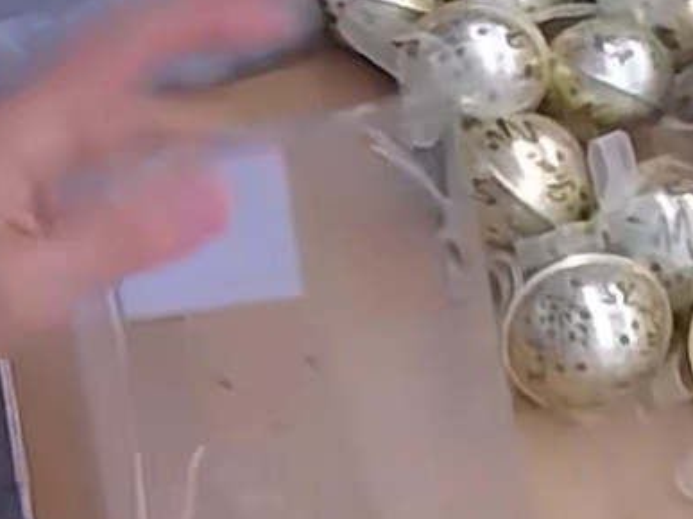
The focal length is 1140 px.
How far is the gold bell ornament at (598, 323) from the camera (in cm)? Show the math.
Opposite edges: (502, 331), (673, 331)
True size: about 6.3 cm
Apparent size = 673 - 502 = 171 px
Distance = focal length * true size / apparent size = 1140 * 6.3 / 171 = 42.0 cm
